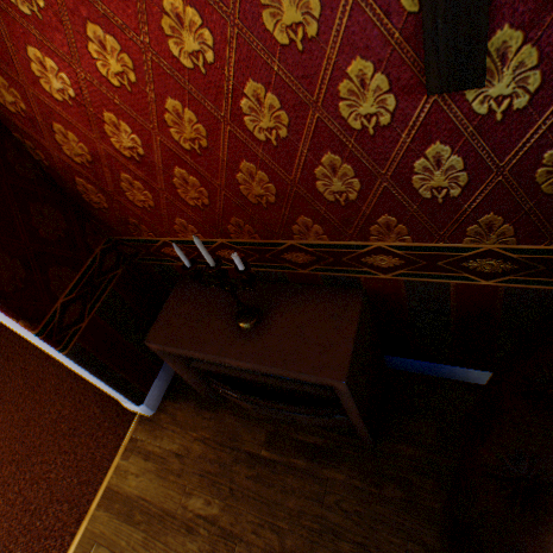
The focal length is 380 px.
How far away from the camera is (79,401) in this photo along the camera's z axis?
3.28m

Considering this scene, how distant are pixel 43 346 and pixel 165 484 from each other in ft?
4.02

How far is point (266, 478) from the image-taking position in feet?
8.14

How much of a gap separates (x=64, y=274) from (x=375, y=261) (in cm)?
175

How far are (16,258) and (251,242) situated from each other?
1.25 metres

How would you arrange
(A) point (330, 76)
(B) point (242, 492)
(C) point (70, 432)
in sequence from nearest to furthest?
(A) point (330, 76)
(B) point (242, 492)
(C) point (70, 432)

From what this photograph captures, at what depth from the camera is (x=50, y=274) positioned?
2.10 metres

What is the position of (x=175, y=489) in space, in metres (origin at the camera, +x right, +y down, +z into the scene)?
(-0.67, 1.38, 2.61)

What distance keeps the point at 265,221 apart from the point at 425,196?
71 centimetres

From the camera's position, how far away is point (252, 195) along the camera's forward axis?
5.51ft

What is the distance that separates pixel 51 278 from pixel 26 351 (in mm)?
2341

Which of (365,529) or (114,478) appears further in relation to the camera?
(114,478)

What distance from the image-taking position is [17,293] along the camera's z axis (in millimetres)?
1943

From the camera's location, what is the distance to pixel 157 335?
2238mm

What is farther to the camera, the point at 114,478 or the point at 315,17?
the point at 114,478

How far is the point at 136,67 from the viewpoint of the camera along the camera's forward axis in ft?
4.25

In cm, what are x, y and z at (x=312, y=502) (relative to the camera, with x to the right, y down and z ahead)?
(19, 127, 234)

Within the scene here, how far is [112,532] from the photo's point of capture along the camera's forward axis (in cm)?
257

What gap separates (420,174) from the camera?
134 centimetres

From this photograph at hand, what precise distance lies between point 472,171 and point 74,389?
3.50 metres

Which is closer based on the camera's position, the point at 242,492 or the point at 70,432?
the point at 242,492

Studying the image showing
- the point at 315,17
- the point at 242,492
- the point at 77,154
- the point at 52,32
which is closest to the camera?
the point at 315,17

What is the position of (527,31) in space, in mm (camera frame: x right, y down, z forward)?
(607, -599, 914)
